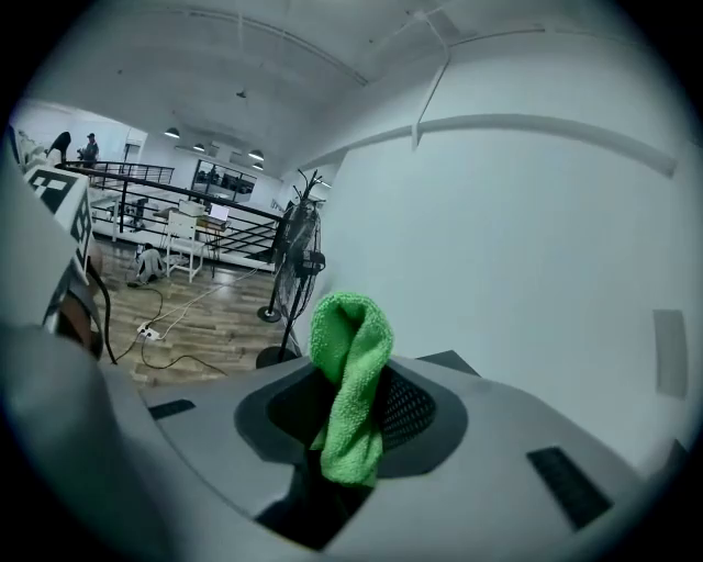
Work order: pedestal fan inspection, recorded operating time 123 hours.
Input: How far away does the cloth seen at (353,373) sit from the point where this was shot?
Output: 8.3 centimetres
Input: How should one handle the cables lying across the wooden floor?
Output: Step over them and avoid pulling.
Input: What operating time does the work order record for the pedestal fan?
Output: The work order records an operating time of 123 hours.
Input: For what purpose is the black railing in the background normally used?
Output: It is normally used to prevent people from falling over an edge.
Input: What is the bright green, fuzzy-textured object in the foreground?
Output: It is a folded or bunched cloth that resembles a microfibre towel.
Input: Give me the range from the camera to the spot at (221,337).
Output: 131.4 centimetres
